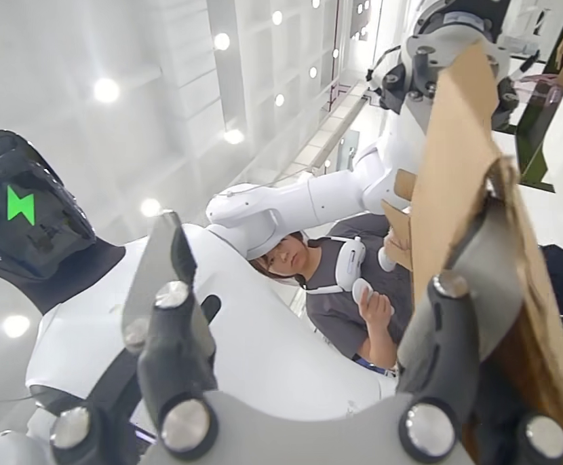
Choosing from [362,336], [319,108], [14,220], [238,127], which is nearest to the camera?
[14,220]

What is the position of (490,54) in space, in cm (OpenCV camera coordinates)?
(13.5, -11.6, 18.2)

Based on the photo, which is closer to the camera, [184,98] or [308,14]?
[184,98]

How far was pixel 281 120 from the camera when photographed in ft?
22.02

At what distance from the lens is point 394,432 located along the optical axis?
5.9 cm

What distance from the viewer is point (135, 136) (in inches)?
186.26

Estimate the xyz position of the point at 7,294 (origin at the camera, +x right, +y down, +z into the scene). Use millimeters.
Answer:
(-2910, 660, 3668)

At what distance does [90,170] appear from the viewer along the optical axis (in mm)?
4421

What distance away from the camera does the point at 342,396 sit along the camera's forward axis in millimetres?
430

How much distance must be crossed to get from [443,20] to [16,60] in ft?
15.45

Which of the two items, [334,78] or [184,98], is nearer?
[184,98]

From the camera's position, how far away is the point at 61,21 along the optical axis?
3638mm

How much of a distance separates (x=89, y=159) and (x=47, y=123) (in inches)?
24.79

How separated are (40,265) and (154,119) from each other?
16.185 ft

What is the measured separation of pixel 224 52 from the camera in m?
5.23

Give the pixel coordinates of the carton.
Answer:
[455, 143]

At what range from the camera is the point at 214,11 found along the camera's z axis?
191.32 inches

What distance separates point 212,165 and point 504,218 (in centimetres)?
585.8
